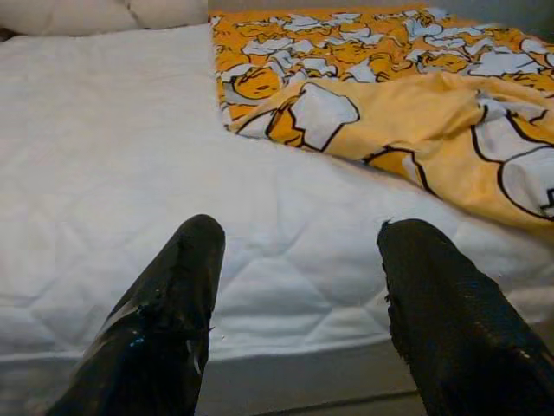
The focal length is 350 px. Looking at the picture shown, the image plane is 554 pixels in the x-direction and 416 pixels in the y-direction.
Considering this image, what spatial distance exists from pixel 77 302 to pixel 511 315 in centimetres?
42.4

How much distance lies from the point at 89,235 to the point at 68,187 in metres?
0.111

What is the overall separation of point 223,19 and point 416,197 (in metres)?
1.071

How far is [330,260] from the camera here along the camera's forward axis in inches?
16.31

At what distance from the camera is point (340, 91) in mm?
590

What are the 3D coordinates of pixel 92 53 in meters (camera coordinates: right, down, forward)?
(-0.529, -0.435, 1.001)

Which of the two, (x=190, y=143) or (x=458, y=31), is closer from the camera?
(x=190, y=143)

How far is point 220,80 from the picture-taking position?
0.774m

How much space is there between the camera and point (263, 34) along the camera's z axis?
107.9 centimetres

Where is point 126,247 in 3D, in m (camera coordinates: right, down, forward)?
(-0.176, 0.049, 0.412)

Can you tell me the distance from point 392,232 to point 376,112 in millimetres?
492

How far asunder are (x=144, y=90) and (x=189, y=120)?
0.668ft

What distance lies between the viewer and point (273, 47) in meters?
0.966

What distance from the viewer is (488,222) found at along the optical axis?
43.0 centimetres

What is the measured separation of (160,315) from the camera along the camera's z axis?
63 mm

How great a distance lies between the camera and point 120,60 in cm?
94.0

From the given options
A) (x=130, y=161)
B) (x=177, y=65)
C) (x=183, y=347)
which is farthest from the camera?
(x=177, y=65)

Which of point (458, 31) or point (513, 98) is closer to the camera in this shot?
point (513, 98)

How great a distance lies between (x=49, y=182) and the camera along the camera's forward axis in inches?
19.64

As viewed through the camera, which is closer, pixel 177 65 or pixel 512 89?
pixel 512 89

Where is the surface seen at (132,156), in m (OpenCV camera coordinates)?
(-0.226, -0.077, 0.547)

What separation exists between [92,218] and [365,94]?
46.8 centimetres

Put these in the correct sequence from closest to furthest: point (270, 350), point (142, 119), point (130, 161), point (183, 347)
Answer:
point (183, 347) < point (270, 350) < point (130, 161) < point (142, 119)
